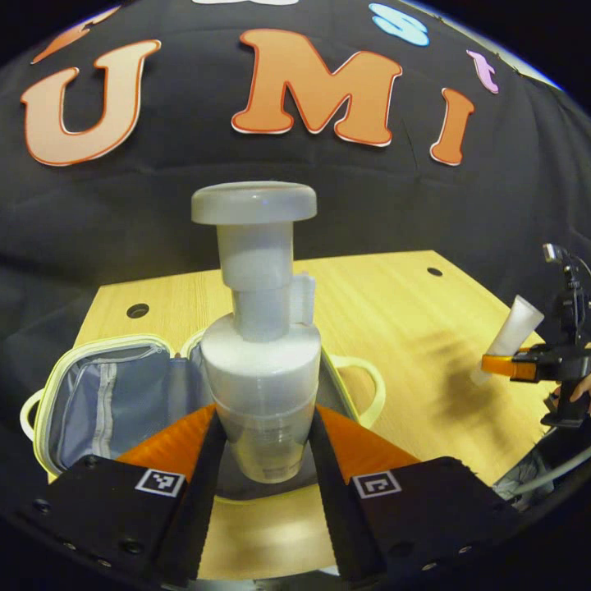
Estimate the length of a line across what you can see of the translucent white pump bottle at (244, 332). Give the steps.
Real size ≈ 4.3 cm
Edges: (203, 334), (317, 330)
Size in pixels = √((317 − 203)² + (334 − 330)²) = 114 px
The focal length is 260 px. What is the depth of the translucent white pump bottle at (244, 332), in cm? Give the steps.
Depth = focal length × real size ÷ size in pixels = 260 × 4.3 ÷ 114 = 9.8 cm
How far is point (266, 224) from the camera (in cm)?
7.1
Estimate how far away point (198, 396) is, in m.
0.324
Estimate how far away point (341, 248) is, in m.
0.718
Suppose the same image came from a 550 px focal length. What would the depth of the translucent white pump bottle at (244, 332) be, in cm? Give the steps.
Depth = focal length × real size ÷ size in pixels = 550 × 4.3 ÷ 114 = 20.7 cm
